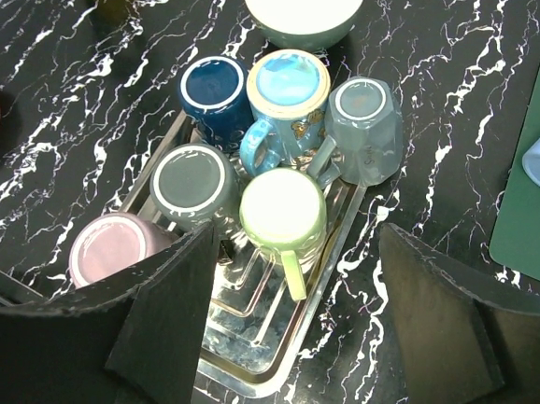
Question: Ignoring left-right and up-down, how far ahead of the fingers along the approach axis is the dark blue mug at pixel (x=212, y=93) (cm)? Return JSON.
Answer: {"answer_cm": 24.9}

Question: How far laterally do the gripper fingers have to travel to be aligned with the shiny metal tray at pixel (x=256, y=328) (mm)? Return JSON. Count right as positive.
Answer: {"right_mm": -47}

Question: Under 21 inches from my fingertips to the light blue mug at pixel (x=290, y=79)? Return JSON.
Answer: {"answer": true}

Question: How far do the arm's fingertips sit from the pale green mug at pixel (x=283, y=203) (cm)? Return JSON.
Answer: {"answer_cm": 19.3}

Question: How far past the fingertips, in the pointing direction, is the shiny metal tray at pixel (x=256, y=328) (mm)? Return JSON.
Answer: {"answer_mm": 51}

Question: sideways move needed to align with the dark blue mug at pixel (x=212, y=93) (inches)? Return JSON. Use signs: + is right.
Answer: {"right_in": -3.7}

